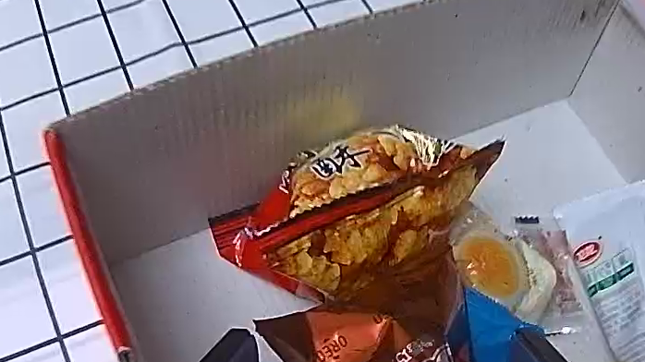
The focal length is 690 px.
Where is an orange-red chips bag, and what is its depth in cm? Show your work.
Position in the image: (357, 207)
Endpoints: (331, 143), (398, 265)
Apparent size = sqrt((398 - 331)^2 + (265 - 143)^2) = 139 px
Actual size ≈ 5.2 cm
Depth = focal length * actual size / apparent size = 690 * 5.2 / 139 = 25.8 cm
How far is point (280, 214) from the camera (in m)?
0.269
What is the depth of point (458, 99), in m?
0.330
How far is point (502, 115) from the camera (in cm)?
36.5
